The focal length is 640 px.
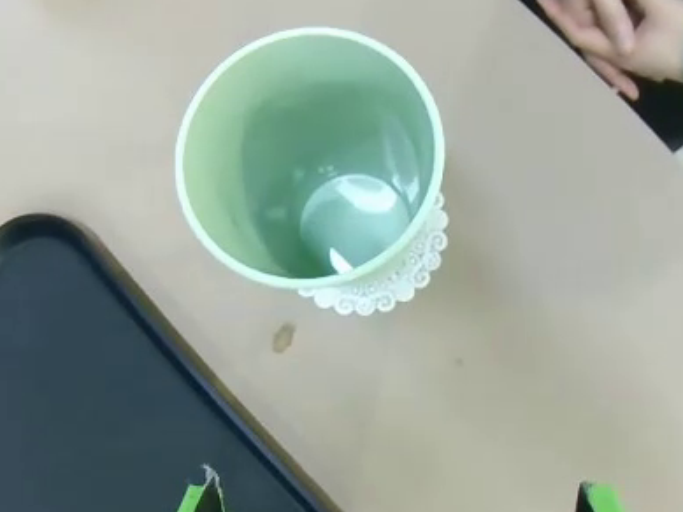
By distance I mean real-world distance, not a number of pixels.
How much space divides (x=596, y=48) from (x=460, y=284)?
8.58 inches

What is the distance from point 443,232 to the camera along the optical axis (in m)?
0.35

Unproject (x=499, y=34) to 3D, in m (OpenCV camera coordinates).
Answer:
(0.092, -0.136, 0.362)

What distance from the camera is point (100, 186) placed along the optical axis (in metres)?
0.38

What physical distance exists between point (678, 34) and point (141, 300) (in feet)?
1.28

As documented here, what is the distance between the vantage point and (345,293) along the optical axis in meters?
0.35

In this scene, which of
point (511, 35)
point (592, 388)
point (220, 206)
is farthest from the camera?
point (511, 35)

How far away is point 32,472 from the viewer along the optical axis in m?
0.36

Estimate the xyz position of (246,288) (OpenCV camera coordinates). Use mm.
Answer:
(-54, 18, 360)

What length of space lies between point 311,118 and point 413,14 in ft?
0.46

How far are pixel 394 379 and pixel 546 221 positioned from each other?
12.3 centimetres

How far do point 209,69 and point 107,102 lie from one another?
2.76 inches

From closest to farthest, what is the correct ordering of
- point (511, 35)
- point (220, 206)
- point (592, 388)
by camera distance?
1. point (220, 206)
2. point (592, 388)
3. point (511, 35)

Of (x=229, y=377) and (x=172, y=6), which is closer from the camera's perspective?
(x=229, y=377)

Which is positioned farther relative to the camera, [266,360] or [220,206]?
[266,360]

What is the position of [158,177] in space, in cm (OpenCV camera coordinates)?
(-11.0, -4.8, 37.5)

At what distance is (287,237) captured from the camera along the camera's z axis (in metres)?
0.34

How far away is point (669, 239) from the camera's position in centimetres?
33.6

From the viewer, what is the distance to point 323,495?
34.1 centimetres

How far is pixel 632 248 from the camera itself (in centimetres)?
33.8

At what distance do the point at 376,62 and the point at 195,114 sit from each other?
0.06 metres

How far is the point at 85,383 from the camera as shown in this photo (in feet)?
1.19
